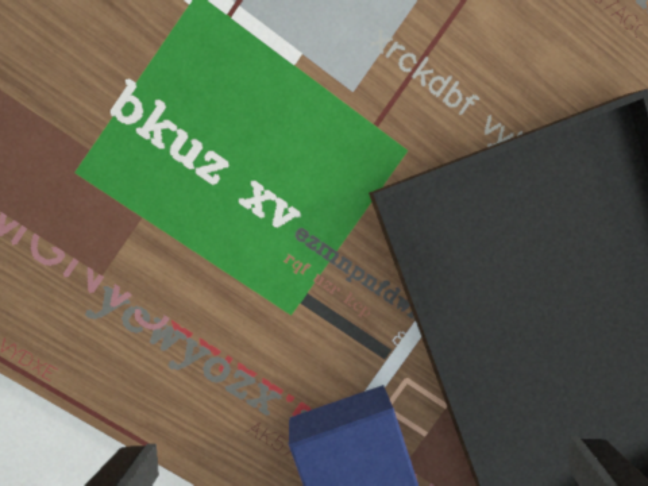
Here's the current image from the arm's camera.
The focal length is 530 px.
In this image, the depth of the tray near (564, 300) is roughly 16.6 centimeters.
The z-distance from the camera to the spot at pixel (104, 300) is 16.2 centimeters.
From where the picture was taken, the spot at pixel (223, 420) is about 16.8 centimeters away.
The depth of the spot at pixel (33, 362) is 16.3 centimeters.
The spot at pixel (203, 250) has a depth from the camera of 16.1 centimeters.
